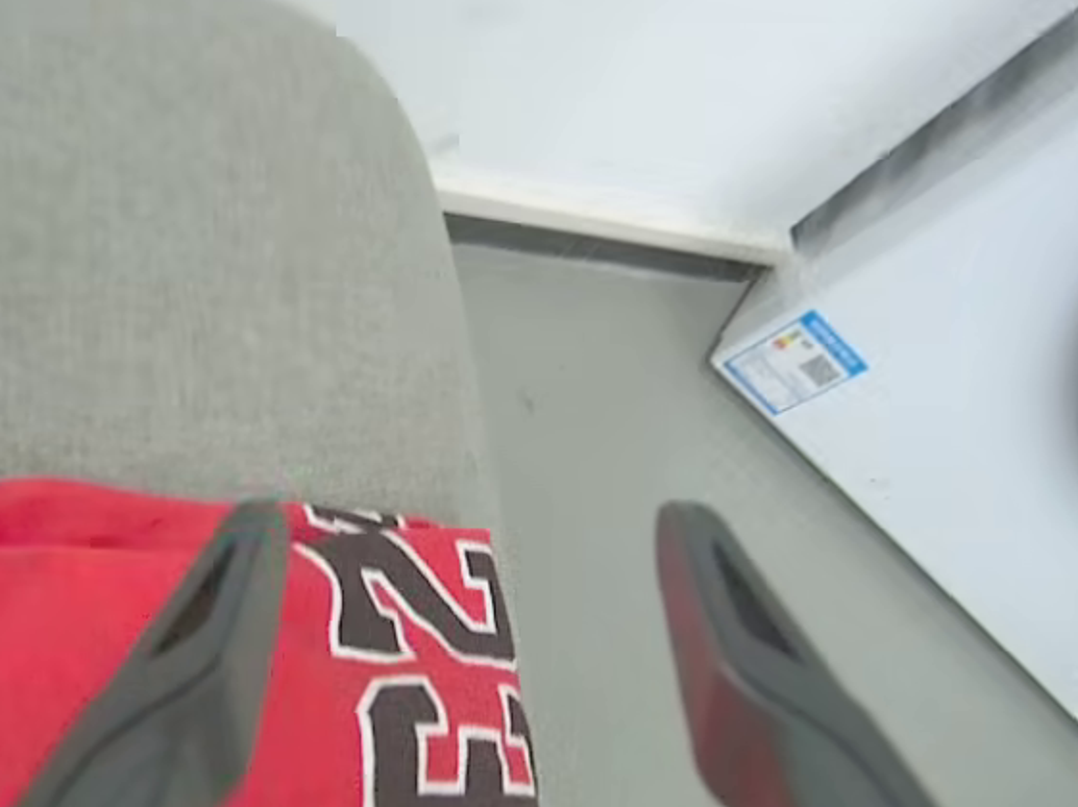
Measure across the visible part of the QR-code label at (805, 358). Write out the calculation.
Actual size ≈ 8.3 cm
Edge pixels: (747, 391), (840, 340)
Apparent size = sqrt((840 - 747)^2 + (391 - 340)^2) = 106 px
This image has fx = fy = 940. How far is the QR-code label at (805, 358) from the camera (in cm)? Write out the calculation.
Distance from the camera = focal length * actual size / apparent size = 940 * 8.3 / 106 = 73.6 cm
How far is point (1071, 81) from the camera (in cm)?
52.7
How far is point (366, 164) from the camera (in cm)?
32.8
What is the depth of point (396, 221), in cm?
32.4
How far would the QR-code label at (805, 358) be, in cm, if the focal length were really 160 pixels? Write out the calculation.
Distance from the camera = focal length * actual size / apparent size = 160 * 8.3 / 106 = 12.5 cm
